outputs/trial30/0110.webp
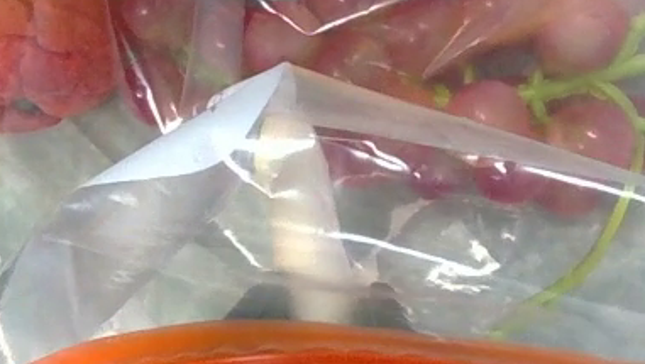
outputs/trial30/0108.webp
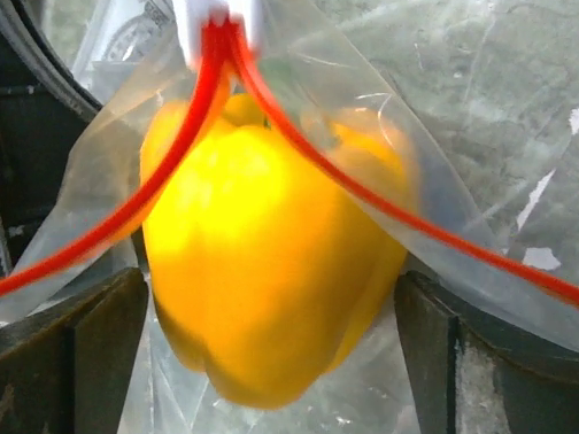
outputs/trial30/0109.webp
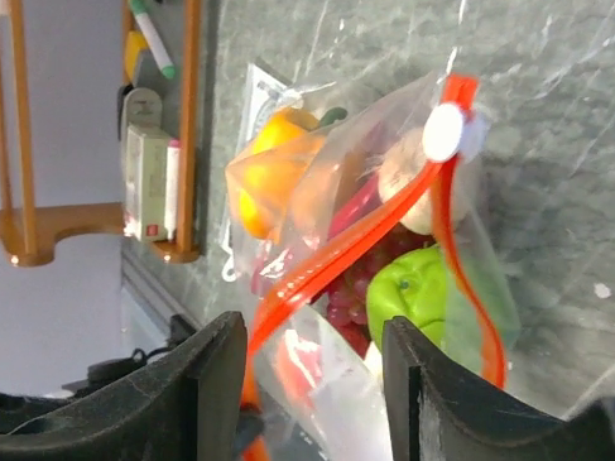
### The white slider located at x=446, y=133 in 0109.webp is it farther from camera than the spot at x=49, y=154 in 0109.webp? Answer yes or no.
No

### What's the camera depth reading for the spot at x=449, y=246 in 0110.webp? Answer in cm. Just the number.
19.7

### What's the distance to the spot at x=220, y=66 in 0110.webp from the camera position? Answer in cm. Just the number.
19.4

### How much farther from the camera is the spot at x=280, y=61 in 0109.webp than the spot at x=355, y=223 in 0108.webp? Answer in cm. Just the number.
31.9

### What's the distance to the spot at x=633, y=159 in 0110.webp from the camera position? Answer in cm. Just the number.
18.0

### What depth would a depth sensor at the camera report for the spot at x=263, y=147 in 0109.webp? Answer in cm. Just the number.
32.6

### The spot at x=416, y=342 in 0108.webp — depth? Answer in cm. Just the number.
12.3

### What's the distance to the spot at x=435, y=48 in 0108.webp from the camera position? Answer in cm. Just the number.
14.5

